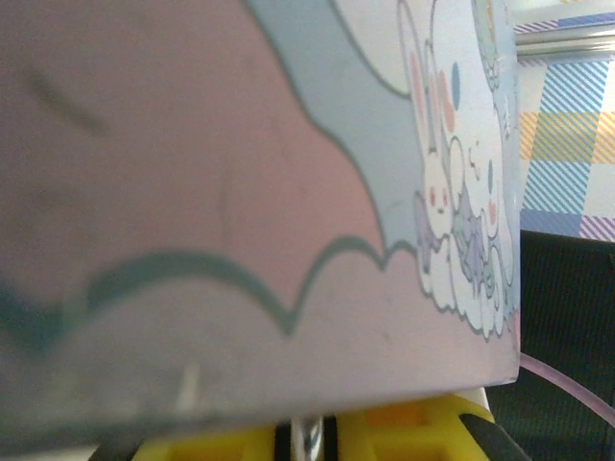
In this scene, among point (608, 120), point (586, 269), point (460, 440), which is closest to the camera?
point (460, 440)

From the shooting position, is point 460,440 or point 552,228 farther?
point 552,228

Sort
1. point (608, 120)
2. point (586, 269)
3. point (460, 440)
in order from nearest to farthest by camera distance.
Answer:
point (460, 440)
point (586, 269)
point (608, 120)

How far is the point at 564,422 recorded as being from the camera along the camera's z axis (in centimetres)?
42.1

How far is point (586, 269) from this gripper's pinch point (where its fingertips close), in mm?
467

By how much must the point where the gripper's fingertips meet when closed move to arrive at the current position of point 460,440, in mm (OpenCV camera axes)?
(23, -4, -36)

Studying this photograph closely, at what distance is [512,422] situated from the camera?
1.467ft

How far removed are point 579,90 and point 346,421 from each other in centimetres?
79.9

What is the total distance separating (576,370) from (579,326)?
0.050 metres

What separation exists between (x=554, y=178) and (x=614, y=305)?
0.304m

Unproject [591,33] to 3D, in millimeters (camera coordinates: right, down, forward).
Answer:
(481, -330, 622)

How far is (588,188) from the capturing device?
2.022ft

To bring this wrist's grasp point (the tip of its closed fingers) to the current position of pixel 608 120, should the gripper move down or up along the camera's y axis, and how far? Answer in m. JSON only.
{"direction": "up", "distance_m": 0.219}

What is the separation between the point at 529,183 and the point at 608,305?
30.4cm

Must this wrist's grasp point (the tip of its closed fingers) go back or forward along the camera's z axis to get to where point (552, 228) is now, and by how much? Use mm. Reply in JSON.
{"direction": "forward", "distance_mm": 540}

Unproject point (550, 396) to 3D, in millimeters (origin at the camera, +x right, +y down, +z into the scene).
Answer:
(286, 190, 430)

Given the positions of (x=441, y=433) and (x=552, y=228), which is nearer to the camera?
(x=441, y=433)

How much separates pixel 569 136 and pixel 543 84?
11.1 centimetres

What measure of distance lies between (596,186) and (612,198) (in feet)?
0.094

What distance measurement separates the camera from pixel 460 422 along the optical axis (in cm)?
6.1

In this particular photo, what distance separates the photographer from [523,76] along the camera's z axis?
691mm

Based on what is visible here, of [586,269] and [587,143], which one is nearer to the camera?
[586,269]

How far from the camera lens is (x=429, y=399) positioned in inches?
2.70

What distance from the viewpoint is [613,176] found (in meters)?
0.603

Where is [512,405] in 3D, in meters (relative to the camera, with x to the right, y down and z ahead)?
(0.254, 0.210, 0.450)

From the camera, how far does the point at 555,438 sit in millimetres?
423

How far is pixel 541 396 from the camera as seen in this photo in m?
0.435
